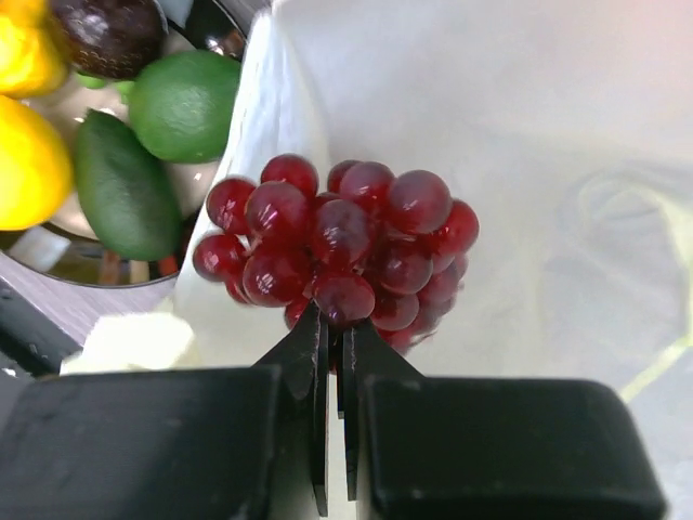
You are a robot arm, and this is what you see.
1. What's the dark green fruit seen at (128, 203)'s width? Give it in inches. Tell me briefly.
Approximately 2.1in.
2. What is the Euclidean distance between the yellow fruit seen at (37, 179) and the dark green fruit seen at (128, 203)? Give it in inches. Tell me briefly.
It comes to 1.9in.
3. What's the overall length of the dark green fruit seen at (128, 203)? Give it in inches. Tell me briefly.
It's about 3.9in long.
